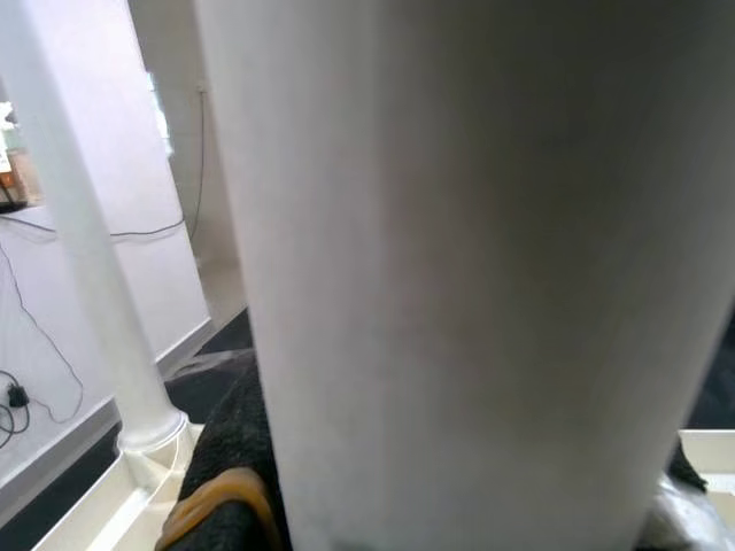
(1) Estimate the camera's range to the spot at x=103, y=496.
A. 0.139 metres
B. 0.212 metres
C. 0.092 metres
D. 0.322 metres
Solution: D
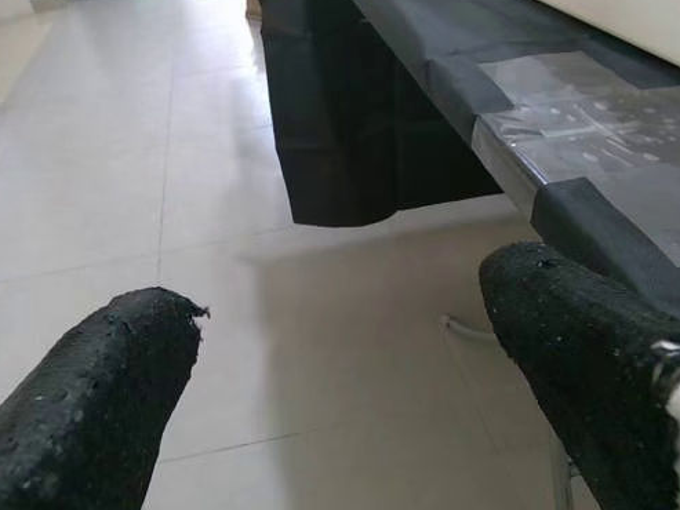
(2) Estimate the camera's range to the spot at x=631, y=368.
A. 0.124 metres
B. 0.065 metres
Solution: B
